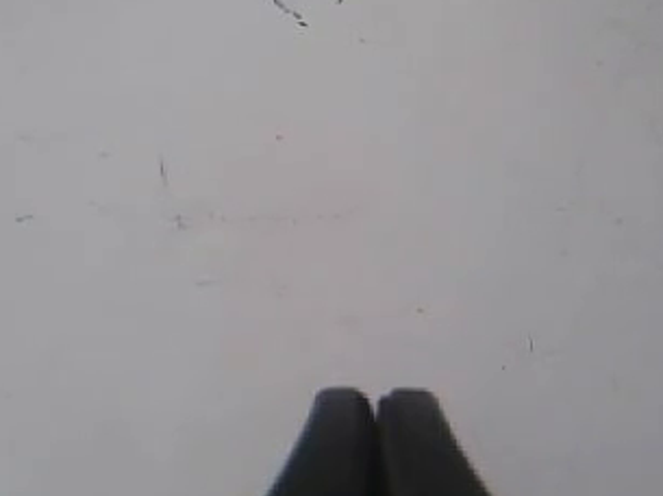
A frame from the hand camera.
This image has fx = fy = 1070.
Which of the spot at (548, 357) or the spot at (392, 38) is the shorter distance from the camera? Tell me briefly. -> Going with the spot at (548, 357).
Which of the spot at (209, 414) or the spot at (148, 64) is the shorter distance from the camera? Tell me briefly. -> Going with the spot at (209, 414).
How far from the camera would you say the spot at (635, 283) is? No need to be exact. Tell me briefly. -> Maybe 30 cm.
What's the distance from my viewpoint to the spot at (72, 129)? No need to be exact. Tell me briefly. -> Roughly 30 cm from the viewpoint.
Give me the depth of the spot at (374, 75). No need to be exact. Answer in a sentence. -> The spot at (374, 75) sits about 33 cm away.
